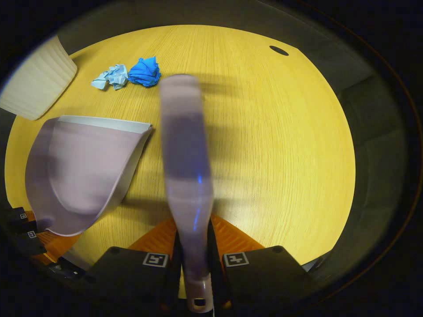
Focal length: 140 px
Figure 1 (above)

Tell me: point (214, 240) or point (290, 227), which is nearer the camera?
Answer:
point (214, 240)
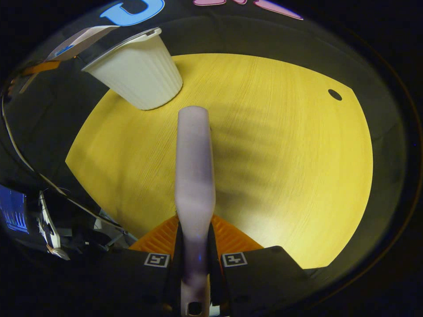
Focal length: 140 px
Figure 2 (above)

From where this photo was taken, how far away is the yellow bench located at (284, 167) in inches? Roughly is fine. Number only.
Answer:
9
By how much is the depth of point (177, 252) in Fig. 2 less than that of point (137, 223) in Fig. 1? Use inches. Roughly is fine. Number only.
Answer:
2
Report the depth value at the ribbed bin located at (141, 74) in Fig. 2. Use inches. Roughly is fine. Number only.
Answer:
8
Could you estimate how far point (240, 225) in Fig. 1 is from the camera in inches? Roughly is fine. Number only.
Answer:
5
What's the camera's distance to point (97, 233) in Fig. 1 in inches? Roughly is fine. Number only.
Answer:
5
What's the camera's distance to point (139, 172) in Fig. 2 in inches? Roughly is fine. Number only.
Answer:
10
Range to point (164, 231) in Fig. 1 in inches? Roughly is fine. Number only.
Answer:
4
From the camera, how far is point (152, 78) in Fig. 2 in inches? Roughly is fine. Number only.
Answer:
9
